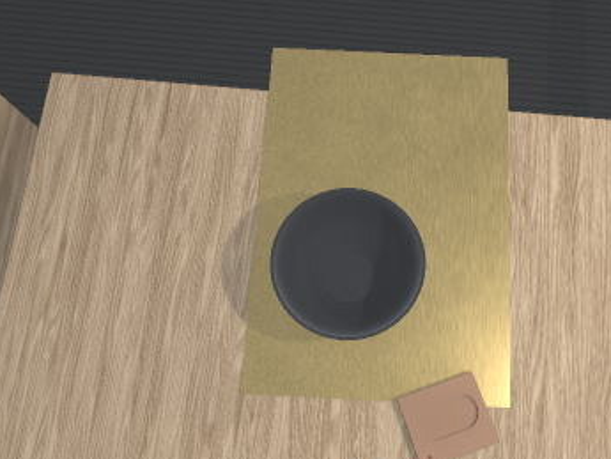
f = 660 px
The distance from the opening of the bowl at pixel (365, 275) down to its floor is 7.9 cm.
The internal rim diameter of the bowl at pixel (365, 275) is 15.0 cm.
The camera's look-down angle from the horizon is 74°.
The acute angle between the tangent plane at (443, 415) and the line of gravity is 90°.
